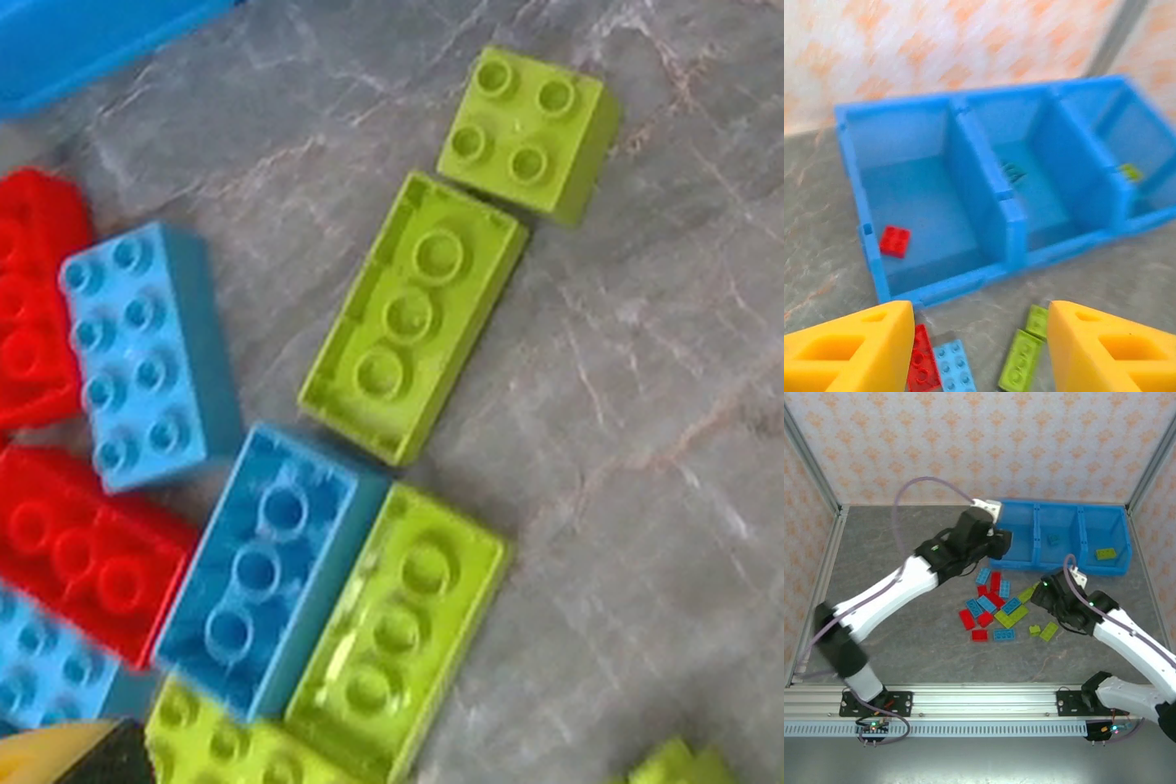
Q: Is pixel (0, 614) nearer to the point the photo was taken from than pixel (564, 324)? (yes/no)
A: No
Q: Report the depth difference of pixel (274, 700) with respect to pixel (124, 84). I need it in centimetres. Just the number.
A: -6.0
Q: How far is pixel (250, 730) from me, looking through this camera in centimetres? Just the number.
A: 25.2
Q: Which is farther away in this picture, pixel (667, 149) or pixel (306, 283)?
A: pixel (306, 283)
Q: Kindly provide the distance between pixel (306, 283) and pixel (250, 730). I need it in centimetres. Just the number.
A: 11.2
